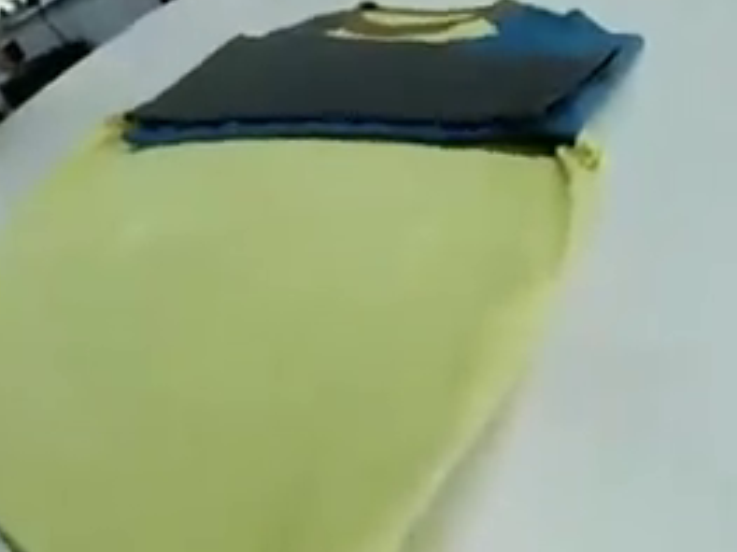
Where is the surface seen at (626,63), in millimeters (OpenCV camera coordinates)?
(152, -131, 311)

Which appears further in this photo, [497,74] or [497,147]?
[497,74]

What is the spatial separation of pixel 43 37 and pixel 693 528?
3080 millimetres

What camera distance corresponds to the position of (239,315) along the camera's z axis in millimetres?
222

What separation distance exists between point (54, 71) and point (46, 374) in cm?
270.5

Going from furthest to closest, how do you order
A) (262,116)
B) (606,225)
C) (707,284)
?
(262,116)
(606,225)
(707,284)

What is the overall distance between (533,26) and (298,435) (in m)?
0.318

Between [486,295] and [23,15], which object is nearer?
[486,295]

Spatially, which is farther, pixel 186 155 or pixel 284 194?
pixel 186 155

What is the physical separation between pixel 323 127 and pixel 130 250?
0.400 feet

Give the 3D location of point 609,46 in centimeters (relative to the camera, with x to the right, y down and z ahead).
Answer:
(14.5, -14.2, 31.6)

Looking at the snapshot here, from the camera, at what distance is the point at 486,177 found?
0.817ft

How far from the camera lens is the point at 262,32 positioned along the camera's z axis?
0.521 metres

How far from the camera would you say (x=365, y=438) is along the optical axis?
163mm

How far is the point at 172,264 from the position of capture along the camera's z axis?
26.2cm

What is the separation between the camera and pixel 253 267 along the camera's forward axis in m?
0.242

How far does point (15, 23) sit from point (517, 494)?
3.166 metres

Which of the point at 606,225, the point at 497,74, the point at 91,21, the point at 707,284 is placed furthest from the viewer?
the point at 91,21

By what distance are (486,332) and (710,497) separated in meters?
0.086

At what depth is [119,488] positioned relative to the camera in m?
0.171

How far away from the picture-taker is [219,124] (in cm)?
36.2

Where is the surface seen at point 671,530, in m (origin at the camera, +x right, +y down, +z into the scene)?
(0.079, 0.058, 0.126)

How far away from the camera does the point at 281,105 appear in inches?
13.77
